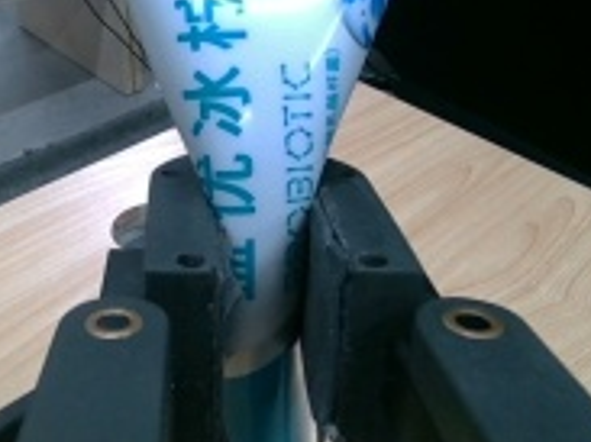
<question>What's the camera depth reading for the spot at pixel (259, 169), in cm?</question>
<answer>9 cm</answer>
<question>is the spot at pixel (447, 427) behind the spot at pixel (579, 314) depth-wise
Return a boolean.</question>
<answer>False</answer>
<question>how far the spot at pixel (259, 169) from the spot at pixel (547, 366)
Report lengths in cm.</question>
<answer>4 cm</answer>
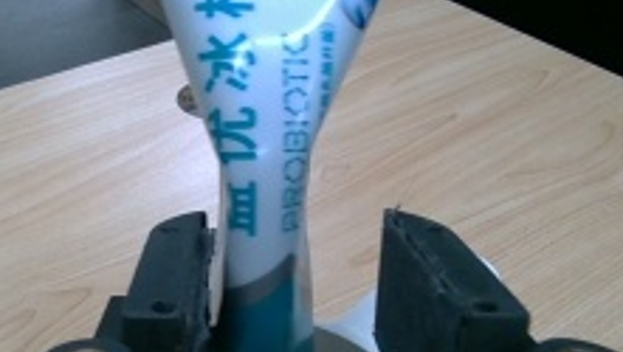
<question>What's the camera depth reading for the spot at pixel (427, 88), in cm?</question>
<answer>42 cm</answer>
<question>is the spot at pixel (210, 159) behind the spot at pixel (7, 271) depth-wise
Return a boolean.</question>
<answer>True</answer>
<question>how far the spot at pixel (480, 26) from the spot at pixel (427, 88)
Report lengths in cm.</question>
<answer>11 cm</answer>
